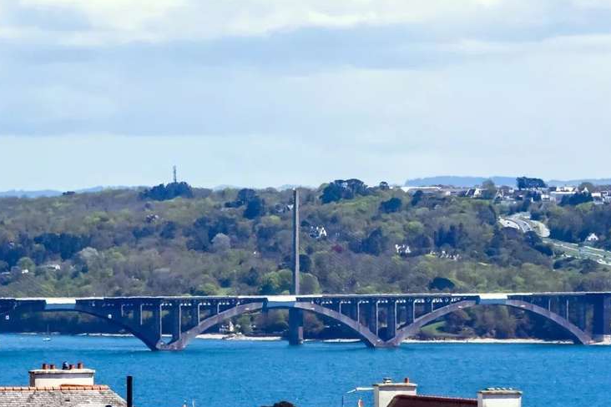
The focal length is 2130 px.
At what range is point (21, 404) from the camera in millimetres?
24565

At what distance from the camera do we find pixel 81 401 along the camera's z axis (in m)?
25.5

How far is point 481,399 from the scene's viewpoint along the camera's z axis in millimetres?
22752

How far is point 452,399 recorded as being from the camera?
2400 centimetres

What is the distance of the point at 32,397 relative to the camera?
24.8m

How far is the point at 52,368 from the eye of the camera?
27583mm

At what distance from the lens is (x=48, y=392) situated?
25102 millimetres
